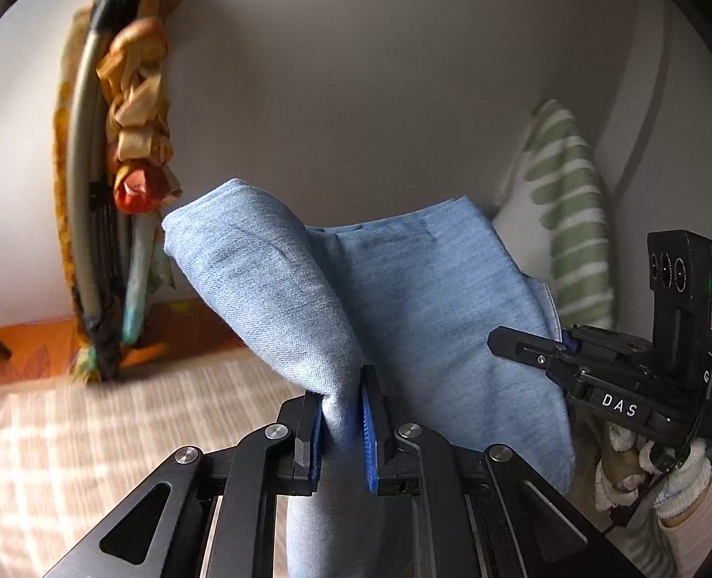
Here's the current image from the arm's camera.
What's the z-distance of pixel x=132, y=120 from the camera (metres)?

~0.096m

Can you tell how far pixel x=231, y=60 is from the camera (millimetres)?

~171mm

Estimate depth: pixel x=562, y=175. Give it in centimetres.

~40.1cm

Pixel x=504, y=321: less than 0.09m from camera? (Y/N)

N

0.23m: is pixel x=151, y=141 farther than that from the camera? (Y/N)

N

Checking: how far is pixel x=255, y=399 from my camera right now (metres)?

~0.226m

